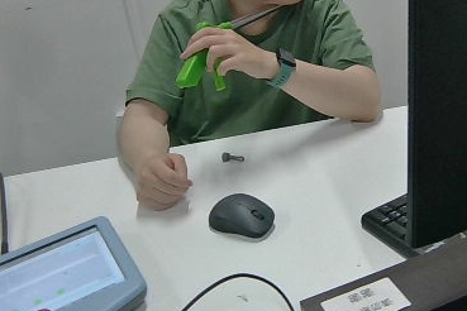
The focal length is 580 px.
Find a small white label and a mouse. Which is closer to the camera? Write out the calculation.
Small white label: at (375, 300), depth ≈ 60.2 cm
Mouse: at (239, 214), depth ≈ 85.6 cm
Depths: 60.2 < 85.6
Answer: small white label
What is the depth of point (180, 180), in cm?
90.8
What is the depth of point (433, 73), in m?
0.490
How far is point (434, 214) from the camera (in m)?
0.556
